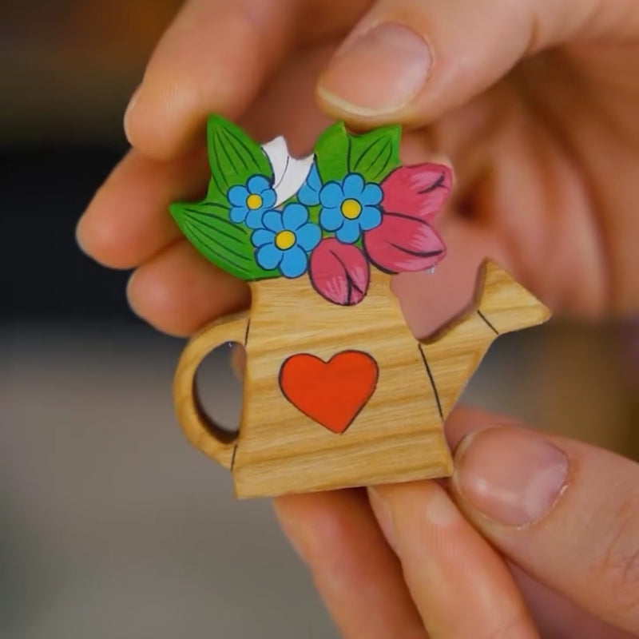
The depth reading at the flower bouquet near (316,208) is 225 mm.
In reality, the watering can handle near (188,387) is 13 mm wide.
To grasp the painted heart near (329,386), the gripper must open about 16 mm.
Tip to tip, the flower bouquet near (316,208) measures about 42 mm.
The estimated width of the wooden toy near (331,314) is 57 mm.
